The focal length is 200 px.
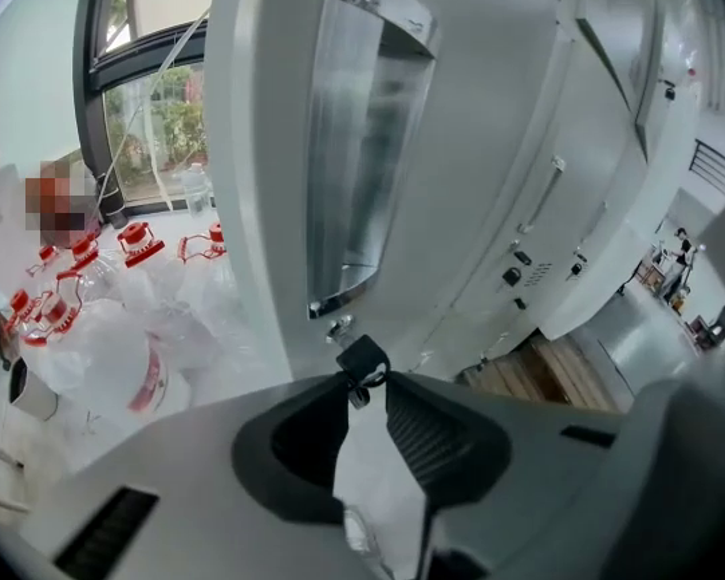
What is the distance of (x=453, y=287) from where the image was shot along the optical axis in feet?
0.972

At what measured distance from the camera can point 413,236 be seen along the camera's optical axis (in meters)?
0.205

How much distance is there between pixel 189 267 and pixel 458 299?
1.872 ft

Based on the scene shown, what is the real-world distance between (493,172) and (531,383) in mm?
937

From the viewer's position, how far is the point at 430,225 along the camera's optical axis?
0.201 meters

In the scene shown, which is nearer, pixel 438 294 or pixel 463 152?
pixel 463 152

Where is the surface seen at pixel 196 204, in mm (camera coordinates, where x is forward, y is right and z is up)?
(592, -627, 310)

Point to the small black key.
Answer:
(363, 360)

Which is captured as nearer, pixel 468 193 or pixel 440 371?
pixel 468 193

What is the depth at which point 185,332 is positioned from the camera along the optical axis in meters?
0.490

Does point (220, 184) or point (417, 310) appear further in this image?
point (417, 310)

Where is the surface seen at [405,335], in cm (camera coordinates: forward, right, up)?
(36.2, 7.8, -8.4)

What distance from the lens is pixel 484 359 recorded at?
0.642 meters

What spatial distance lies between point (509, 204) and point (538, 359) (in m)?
0.856

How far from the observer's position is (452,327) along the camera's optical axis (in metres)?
0.397

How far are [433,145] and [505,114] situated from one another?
0.279 ft

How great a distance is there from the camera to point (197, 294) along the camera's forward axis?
406mm

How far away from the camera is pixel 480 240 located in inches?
9.30
